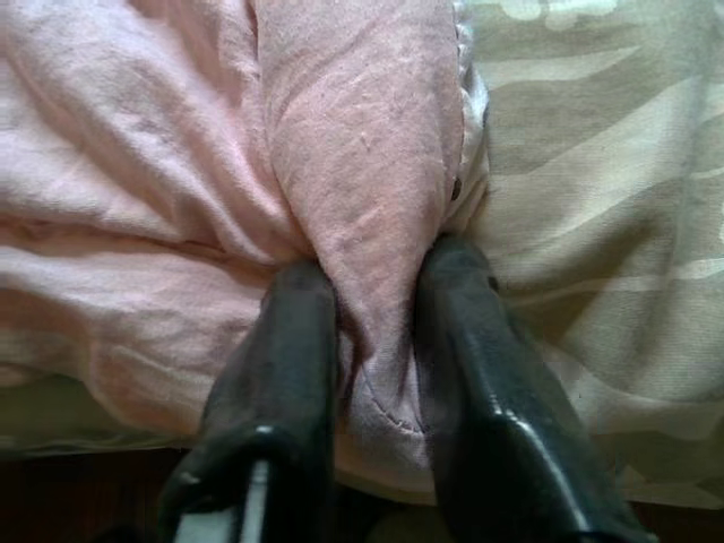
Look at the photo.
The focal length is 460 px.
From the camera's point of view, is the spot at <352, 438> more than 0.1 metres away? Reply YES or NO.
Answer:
NO
